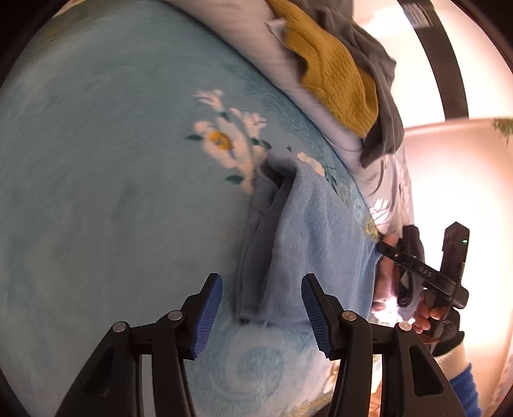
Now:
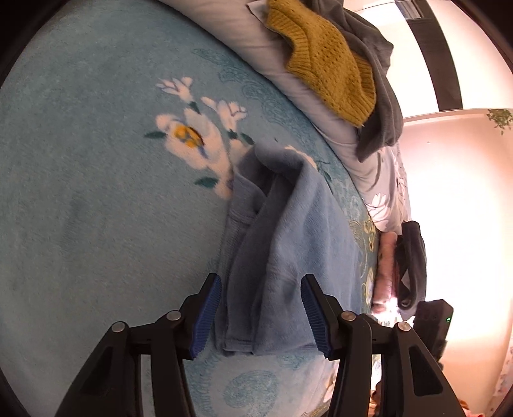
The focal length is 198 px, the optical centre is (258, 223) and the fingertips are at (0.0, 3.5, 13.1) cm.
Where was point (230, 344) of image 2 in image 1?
[246, 314]
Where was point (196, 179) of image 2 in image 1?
[226, 176]
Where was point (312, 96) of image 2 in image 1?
[322, 109]
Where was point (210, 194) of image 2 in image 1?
[237, 189]
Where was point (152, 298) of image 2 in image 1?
[187, 271]
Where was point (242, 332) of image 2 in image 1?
[255, 303]
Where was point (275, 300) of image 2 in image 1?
[282, 279]
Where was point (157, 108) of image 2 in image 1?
[195, 115]
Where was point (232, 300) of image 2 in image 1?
[246, 275]
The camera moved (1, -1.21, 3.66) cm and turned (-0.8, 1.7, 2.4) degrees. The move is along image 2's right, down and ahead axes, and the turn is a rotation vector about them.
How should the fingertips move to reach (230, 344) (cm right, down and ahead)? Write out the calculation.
Match in image 1: (246, 314)
Lens distortion: too large to triangulate
Depth: about 13.1 cm
Right of the camera: about -2.2 cm
Down from the camera: about 9.4 cm
Offset = (right, down, depth) - fingertips = (-2.2, 9.4, 13.1) - (0.0, 3.5, 13.1) = (-2.2, 5.9, 0.0) cm
Would the fingertips close on that exact spot? no
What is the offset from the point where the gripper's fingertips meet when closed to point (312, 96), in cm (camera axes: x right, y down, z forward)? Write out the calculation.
Match in image 1: (322, 109)
Lens distortion: too large to triangulate
Depth: about 20.7 cm
Right of the camera: about 6.9 cm
Down from the camera: about -16.1 cm
Offset = (right, down, depth) - fingertips = (6.9, -16.1, 20.7) - (0.0, 3.5, 13.1) = (6.9, -19.6, 7.6) cm
Would the fingertips close on that exact spot? no
